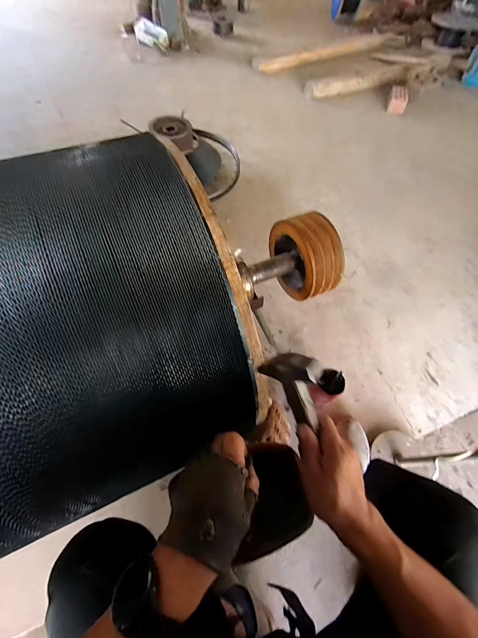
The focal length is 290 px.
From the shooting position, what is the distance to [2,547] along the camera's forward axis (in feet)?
1.22

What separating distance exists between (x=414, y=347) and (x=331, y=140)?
3.956 feet

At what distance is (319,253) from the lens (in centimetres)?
63.9

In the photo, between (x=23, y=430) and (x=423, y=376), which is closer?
(x=23, y=430)

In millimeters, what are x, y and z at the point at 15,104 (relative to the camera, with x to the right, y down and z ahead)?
(-1350, -1298, 1765)

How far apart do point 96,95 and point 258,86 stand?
41.34 inches

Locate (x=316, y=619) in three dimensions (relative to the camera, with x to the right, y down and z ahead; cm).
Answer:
(18.0, 69.4, 67.4)

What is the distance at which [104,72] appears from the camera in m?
2.01

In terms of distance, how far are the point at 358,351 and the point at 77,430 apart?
0.87 m

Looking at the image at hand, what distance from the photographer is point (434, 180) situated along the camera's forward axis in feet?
5.28

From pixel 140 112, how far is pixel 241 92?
2.206 feet

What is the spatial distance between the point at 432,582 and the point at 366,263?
44.16 inches

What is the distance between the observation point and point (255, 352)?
1.284 feet

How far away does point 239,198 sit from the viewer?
56.04 inches

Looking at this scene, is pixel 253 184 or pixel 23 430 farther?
pixel 253 184

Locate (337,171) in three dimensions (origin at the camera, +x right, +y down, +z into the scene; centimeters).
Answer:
(50.9, -75.9, 150.4)

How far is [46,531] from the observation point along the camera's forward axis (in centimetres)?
38.0

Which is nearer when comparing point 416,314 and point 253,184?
point 416,314

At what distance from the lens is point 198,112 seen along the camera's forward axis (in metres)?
1.83

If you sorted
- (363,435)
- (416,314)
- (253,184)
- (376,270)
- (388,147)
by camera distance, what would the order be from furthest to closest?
(388,147) > (253,184) > (376,270) > (416,314) > (363,435)

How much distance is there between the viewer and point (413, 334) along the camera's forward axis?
106.9 cm

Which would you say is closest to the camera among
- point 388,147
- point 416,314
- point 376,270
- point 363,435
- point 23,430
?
point 23,430

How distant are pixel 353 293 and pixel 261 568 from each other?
3.050 ft
